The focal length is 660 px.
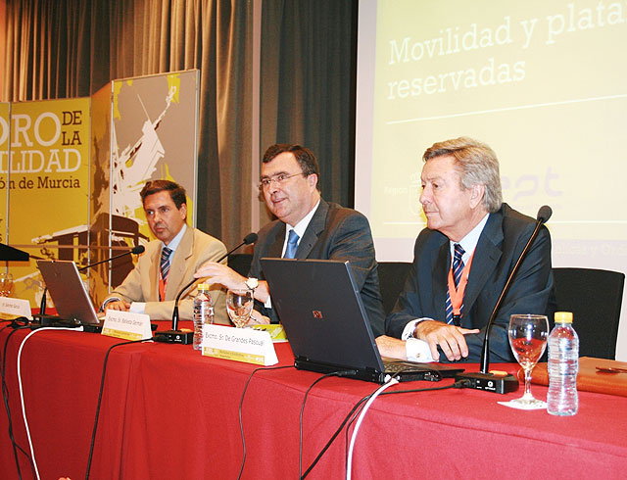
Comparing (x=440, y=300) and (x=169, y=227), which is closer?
(x=440, y=300)

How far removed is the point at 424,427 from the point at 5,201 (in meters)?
5.05

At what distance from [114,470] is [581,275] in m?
1.73

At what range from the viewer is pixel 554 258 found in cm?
309

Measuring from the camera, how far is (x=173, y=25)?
17.1 feet

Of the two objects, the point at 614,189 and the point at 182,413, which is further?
the point at 614,189

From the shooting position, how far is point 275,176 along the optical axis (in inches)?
114

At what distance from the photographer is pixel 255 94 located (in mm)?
4727

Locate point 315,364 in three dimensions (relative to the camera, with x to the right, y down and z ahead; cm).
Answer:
(1, 30, 156)

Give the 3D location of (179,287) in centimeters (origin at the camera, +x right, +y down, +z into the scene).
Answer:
(-68, 24, 334)

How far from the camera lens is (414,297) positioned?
239 cm

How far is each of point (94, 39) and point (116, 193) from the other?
1887 mm

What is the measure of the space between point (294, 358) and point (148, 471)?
51cm

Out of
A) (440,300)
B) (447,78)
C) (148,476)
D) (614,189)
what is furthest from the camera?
(447,78)

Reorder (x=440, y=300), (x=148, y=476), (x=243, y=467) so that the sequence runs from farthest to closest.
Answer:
(x=440, y=300) > (x=148, y=476) > (x=243, y=467)

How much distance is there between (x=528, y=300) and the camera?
1.95 meters

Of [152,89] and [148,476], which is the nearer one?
[148,476]

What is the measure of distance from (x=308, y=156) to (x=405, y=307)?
2.99 ft

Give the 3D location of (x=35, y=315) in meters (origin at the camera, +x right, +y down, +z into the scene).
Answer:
(-1.13, 0.31, 2.68)

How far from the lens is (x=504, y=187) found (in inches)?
128

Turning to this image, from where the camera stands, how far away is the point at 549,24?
3068 millimetres

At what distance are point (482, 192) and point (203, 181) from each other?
10.3 ft

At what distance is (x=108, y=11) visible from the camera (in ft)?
19.3
